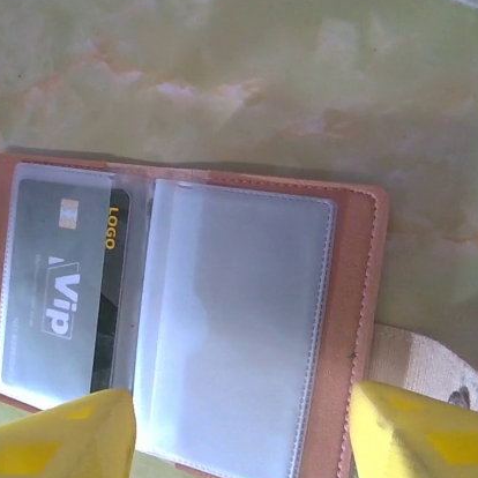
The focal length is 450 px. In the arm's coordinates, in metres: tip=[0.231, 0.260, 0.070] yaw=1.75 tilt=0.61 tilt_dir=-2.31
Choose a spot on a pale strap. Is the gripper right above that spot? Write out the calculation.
Pale strap: pixel (410, 361)
Spot straight below the gripper: (305, 350)
Offset right in the image ≈ 0.030 m
Offset up in the image ≈ -0.003 m
Image right, in the arm's axes = (cos(yaw), sin(yaw)) = (cos(1.75), sin(1.75)) = (-0.178, 0.984)
Image up, in the arm's axes = (-sin(yaw), cos(yaw)) = (-0.984, -0.178)
Move = offset right · image right + offset up · image up = 0.030 · (-0.178, 0.984) + (-0.003) · (-0.984, -0.178) = (-0.002, 0.030) m
New position = tip + move = (0.231, 0.260) + (-0.002, 0.030) = (0.229, 0.290) m
Distance to move = √((-0.002)² + 0.030²) = 0.030 m
Lined up (within 0.02 m)? 0.030 ≥ 0.02, so no
